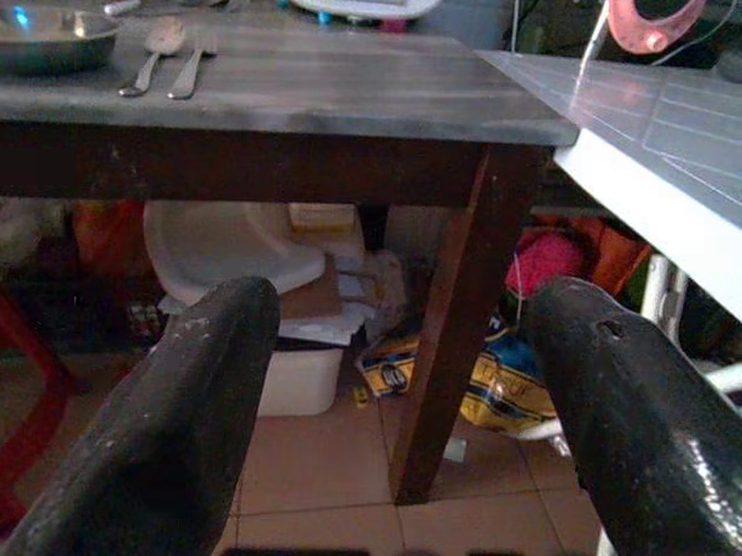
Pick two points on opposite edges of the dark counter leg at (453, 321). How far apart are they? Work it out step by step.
Real size ≈ 7.4 cm
Opposite edges: (427, 313), (484, 332)
Size in pixels = sqrt((484 - 427)^2 + (332 - 313)^2) = 60 px
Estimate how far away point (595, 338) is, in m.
0.076
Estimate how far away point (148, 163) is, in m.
0.398
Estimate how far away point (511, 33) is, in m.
0.857
